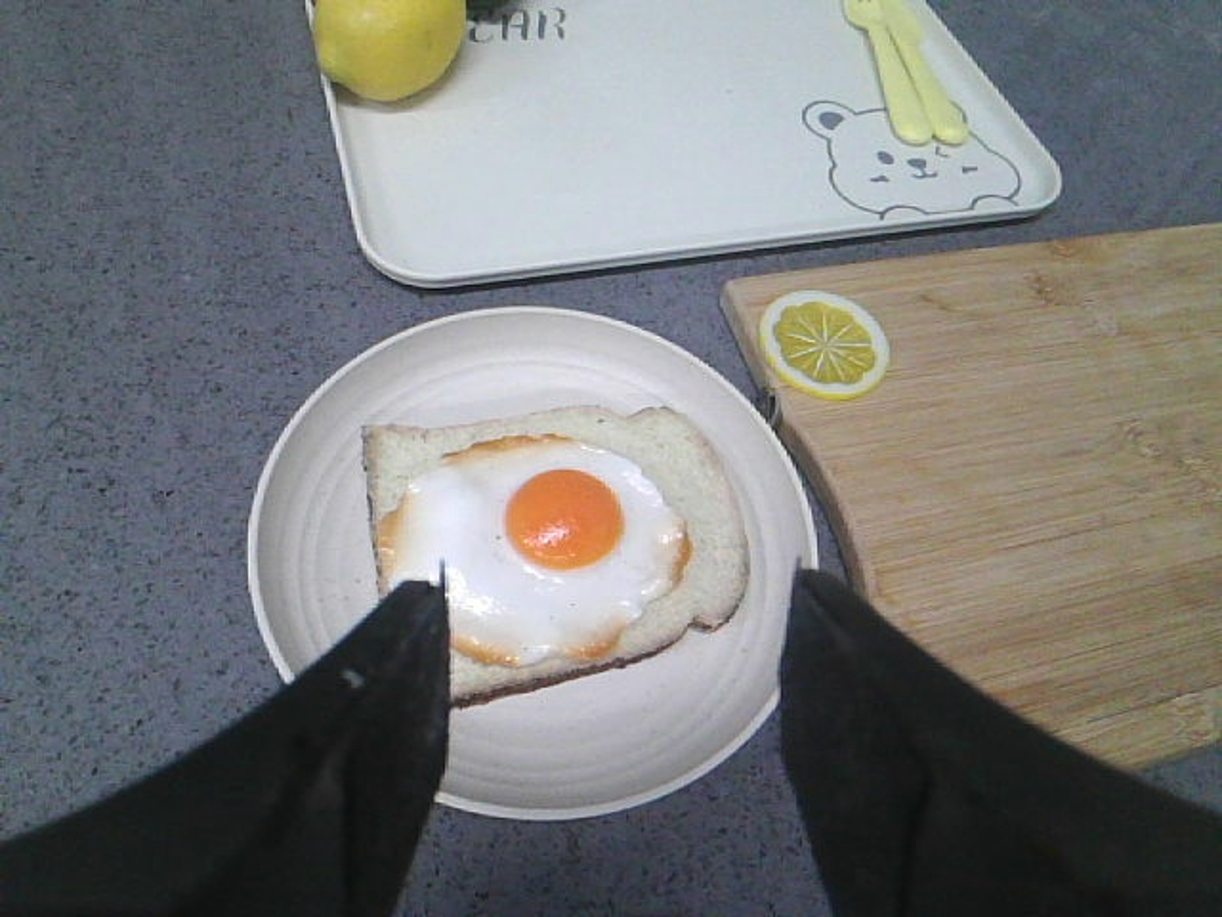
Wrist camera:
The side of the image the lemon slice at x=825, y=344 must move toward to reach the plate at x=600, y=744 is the left.
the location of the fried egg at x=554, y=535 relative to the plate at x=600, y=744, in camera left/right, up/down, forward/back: 1.6 cm to the left, 6.7 cm up and 1.6 cm forward
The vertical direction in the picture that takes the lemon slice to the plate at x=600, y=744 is down.
